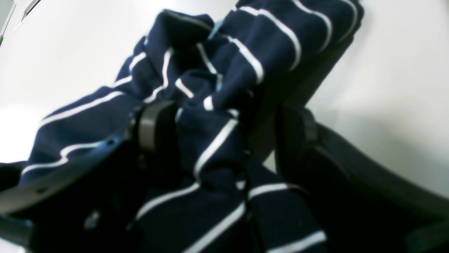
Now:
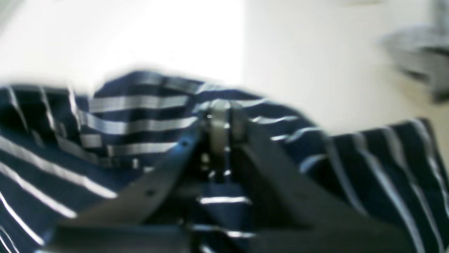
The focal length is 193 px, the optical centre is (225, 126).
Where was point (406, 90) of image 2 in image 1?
out of view
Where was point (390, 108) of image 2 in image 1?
out of view
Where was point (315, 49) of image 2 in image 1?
out of view
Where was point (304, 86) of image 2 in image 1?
out of view
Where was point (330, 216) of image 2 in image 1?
on the gripper
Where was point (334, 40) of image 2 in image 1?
out of view
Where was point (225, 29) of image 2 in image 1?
out of view
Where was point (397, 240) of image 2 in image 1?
on the gripper
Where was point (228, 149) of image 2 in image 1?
moved
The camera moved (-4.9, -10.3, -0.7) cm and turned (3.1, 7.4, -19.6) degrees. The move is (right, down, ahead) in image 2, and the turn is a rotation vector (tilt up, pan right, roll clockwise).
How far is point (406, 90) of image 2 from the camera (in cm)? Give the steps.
Same point in image 1: out of view, so can't triangulate
Depth by eye: about 18.8 cm
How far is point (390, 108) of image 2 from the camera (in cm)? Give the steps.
Same point in image 1: out of view, so can't triangulate
Depth by eye: about 18.5 cm
